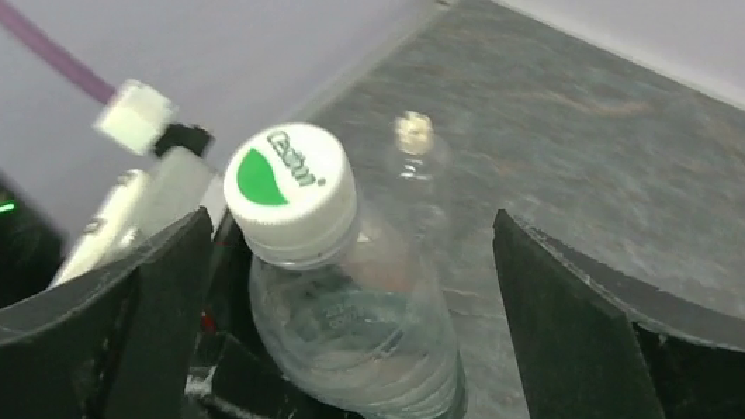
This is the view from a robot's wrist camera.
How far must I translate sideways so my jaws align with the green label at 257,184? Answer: About 0.8 inches to the left, I think.
